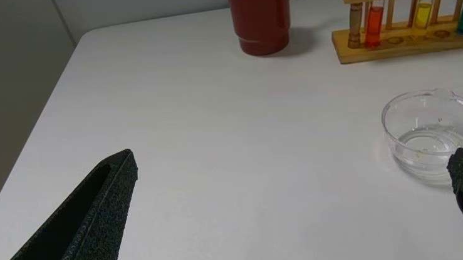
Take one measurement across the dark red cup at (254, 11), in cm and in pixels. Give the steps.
Actual span ≈ 7.3 cm
Edges: (231, 12), (289, 10)
Span in pixels = √((289 - 231)² + (12 - 10)²) = 58 px
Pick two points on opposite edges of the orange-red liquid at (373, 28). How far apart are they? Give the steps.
Actual span ≈ 4.8 cm
Edges: (371, 47), (376, 7)
Span in pixels = √((376 - 371)² + (47 - 7)²) = 40 px
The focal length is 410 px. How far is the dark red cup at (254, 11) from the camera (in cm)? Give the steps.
Distance from the camera = focal length · actual span / span in pixels = 410 · 7.3 / 58 = 51.6 cm
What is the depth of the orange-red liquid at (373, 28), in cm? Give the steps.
Distance from the camera = focal length · actual span / span in pixels = 410 · 4.8 / 40 = 49.2 cm
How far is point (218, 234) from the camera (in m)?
0.35
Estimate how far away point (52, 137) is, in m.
0.47
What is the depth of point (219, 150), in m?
0.42
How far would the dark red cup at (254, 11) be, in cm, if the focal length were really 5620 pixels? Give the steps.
Distance from the camera = focal length · actual span / span in pixels = 5620 · 7.3 / 58 = 707.3 cm
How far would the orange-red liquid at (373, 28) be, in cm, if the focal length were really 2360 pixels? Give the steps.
Distance from the camera = focal length · actual span / span in pixels = 2360 · 4.8 / 40 = 283.2 cm
